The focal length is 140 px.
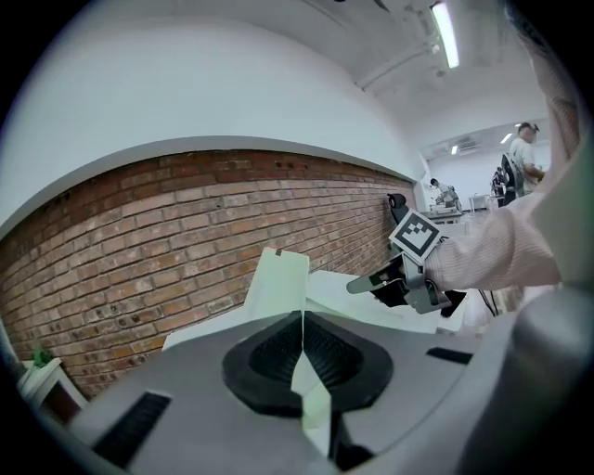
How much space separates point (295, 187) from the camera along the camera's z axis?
0.75m

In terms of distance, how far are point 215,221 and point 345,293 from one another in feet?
1.91

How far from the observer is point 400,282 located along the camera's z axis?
0.22m

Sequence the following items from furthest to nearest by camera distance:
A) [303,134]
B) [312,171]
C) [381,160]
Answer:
1. [381,160]
2. [312,171]
3. [303,134]

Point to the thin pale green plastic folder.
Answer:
(310,395)

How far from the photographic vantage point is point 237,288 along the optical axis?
548 mm

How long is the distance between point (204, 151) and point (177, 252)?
1.471 feet

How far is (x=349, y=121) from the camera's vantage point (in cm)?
93.1

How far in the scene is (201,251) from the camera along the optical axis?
1.590 feet

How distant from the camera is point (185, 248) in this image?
44.9 cm

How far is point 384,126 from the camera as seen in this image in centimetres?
150.7

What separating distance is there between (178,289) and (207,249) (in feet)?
0.65

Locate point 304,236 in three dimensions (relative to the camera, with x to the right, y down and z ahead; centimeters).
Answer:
(2.8, -1.6, 76.5)

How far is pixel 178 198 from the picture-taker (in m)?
0.44

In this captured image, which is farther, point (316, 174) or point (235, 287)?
point (316, 174)

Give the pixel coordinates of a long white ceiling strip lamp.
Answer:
[445, 32]

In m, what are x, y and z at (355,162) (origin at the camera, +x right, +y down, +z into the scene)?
(0.463, -0.632, 1.031)

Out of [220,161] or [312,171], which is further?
[312,171]

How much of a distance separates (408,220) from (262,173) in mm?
653
